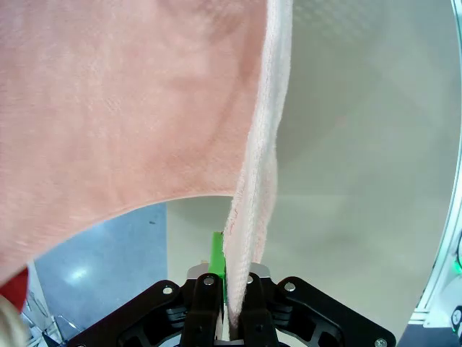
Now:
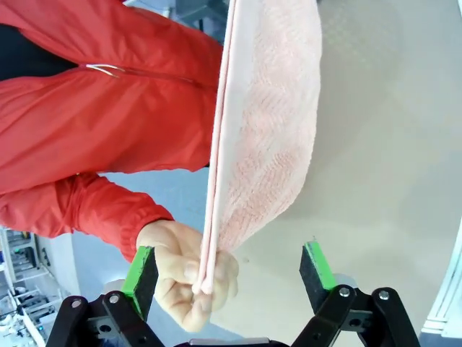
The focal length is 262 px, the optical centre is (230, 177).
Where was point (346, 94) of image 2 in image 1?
[319, 69]
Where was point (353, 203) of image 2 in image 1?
[328, 197]
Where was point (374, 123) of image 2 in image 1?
[352, 104]
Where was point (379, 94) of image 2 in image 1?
[358, 70]
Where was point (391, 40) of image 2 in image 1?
[372, 10]
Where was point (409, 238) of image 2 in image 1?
[392, 235]
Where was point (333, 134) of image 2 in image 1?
[303, 116]
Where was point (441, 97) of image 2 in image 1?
[429, 77]
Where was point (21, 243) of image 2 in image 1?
out of view
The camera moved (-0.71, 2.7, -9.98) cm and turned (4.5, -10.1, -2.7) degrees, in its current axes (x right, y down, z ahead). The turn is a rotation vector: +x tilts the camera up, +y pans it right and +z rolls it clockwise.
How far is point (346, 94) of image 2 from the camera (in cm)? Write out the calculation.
Match in image 1: (319, 69)
Lens distortion: too large to triangulate
Depth ≈ 50.5 cm
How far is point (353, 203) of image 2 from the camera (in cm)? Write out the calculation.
Match in image 1: (328, 197)
Lens distortion: too large to triangulate
Depth ≈ 51.8 cm
